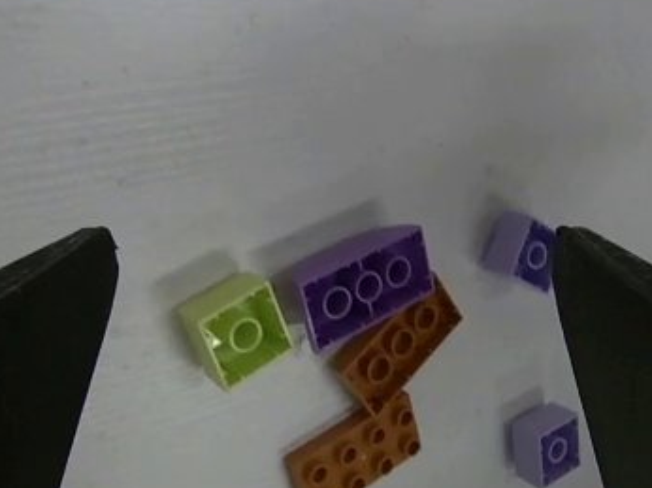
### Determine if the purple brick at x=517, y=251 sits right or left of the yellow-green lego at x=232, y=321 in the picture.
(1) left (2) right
(2) right

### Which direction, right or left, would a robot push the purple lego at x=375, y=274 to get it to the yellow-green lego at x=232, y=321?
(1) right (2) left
(2) left

